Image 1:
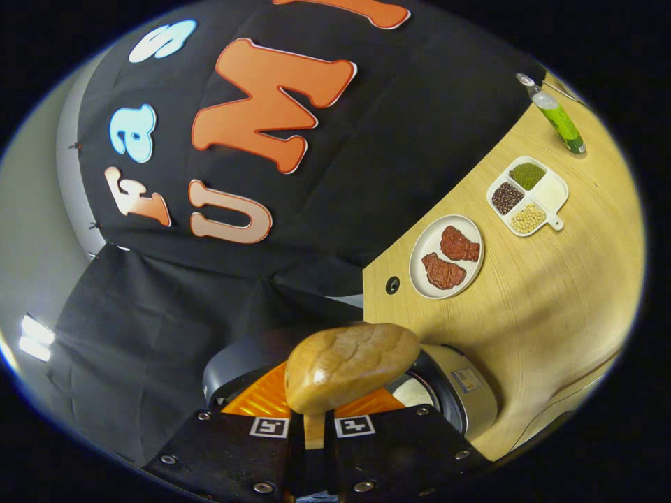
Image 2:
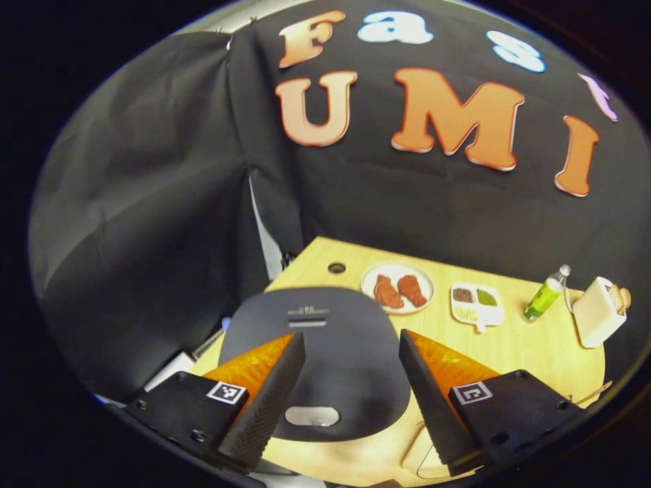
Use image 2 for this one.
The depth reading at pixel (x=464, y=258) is 64cm.
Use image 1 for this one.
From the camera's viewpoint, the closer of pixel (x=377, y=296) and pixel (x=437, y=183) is pixel (x=437, y=183).
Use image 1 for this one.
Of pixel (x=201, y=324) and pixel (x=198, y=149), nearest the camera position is pixel (x=198, y=149).
